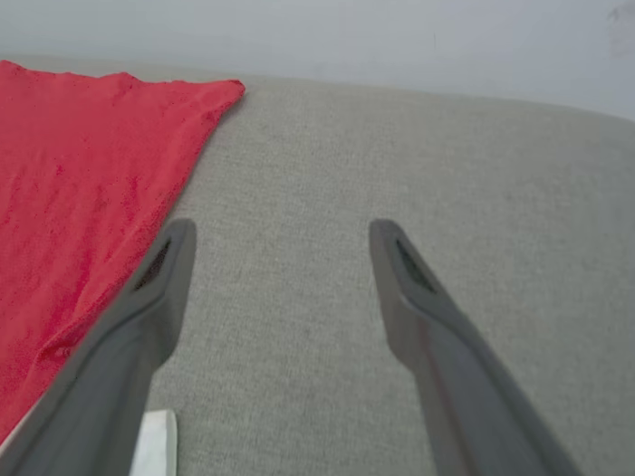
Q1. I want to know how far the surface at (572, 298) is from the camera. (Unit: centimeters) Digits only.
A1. 26.6

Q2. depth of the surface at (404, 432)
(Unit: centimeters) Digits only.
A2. 21.6

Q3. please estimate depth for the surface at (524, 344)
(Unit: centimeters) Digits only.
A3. 24.6

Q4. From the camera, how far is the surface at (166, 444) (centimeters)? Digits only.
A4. 20.3

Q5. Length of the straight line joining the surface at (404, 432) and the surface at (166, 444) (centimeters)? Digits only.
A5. 11.0

